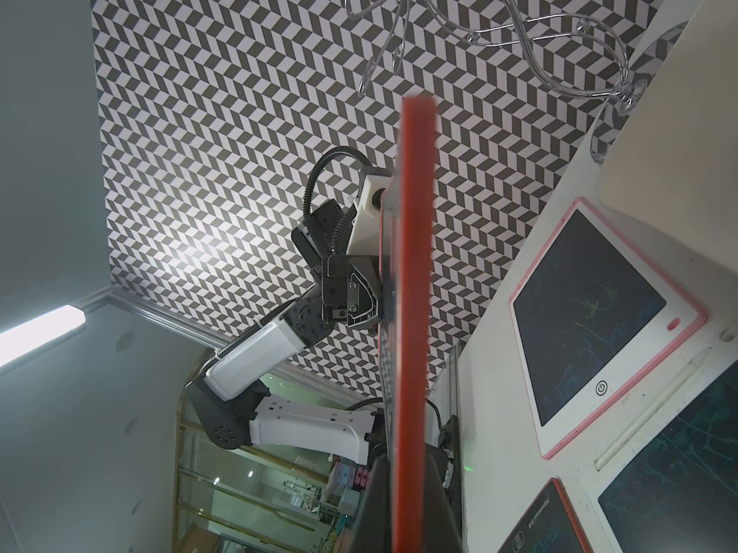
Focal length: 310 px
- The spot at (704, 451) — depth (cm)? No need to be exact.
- 17 cm
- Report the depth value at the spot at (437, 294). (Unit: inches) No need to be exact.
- 28 in
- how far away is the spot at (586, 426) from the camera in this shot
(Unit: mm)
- 259 mm
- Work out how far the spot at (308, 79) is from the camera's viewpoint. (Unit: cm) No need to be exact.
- 59 cm
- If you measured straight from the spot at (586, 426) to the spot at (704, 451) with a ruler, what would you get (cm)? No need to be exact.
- 9 cm
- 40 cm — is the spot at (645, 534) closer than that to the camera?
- yes
